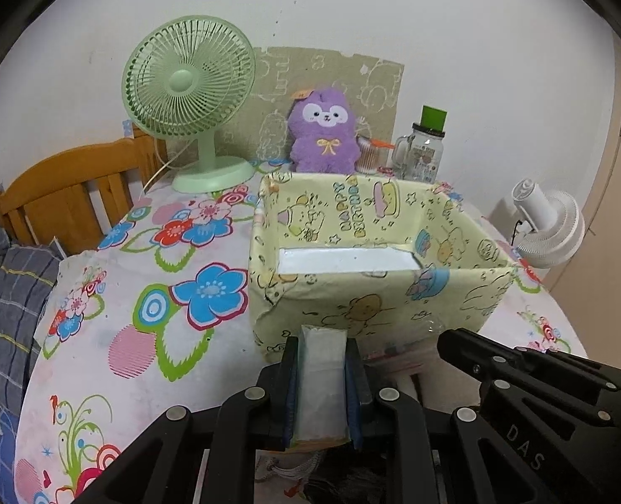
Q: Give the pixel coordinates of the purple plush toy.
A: (323, 130)
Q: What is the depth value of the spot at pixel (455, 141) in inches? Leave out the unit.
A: 23.2
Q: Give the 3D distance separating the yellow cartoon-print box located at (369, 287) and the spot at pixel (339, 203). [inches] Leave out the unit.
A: 5.9
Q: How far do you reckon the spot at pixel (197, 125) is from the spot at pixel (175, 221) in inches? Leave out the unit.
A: 6.2
